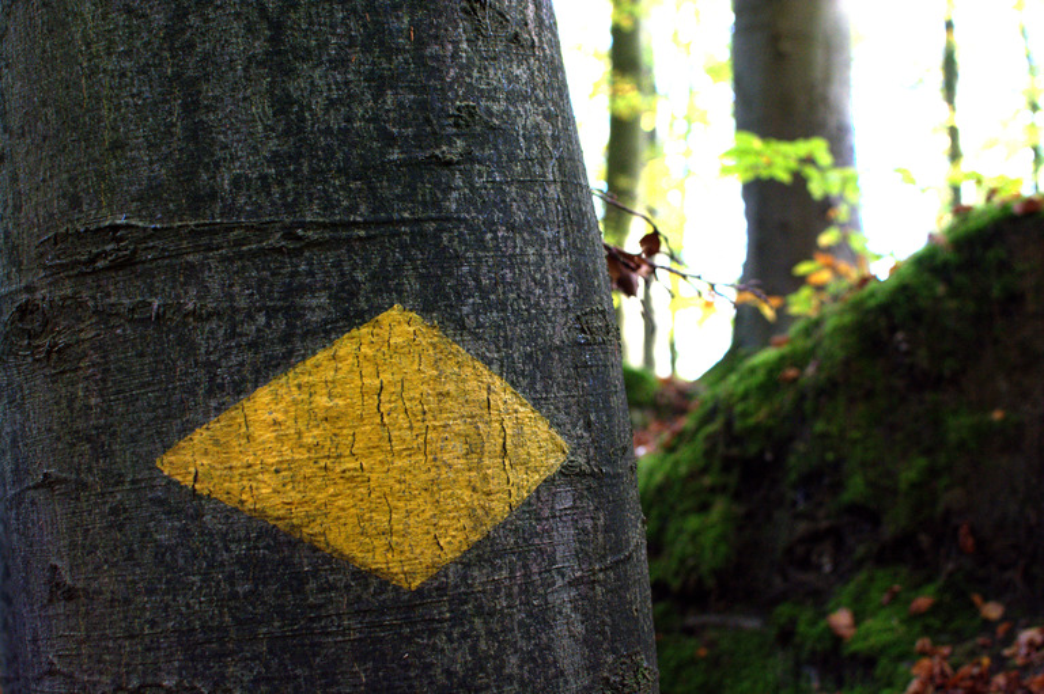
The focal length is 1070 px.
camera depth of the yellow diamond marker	37.0 cm
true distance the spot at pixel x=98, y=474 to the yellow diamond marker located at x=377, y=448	9.8 cm
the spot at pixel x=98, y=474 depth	37.3 cm
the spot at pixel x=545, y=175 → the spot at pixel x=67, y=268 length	17.4 cm
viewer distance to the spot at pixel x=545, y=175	39.2 cm
